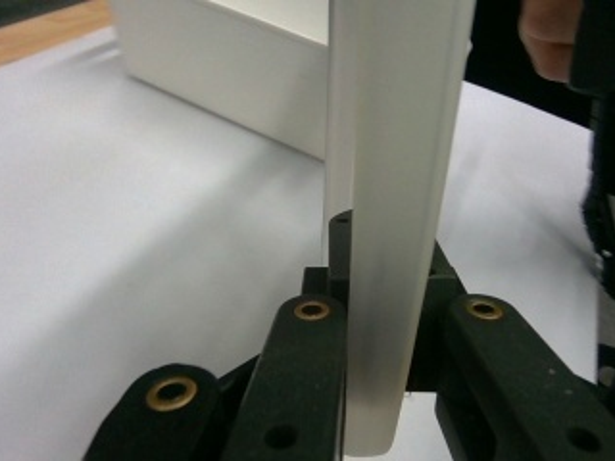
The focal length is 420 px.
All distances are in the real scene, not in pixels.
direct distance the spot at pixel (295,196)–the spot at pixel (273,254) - 56 millimeters
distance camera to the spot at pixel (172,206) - 282 millimeters
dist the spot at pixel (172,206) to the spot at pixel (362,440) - 225 millimeters
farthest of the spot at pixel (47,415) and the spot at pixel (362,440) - the spot at pixel (47,415)
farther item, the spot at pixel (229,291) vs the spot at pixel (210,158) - the spot at pixel (210,158)
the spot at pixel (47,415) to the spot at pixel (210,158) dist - 192 millimeters
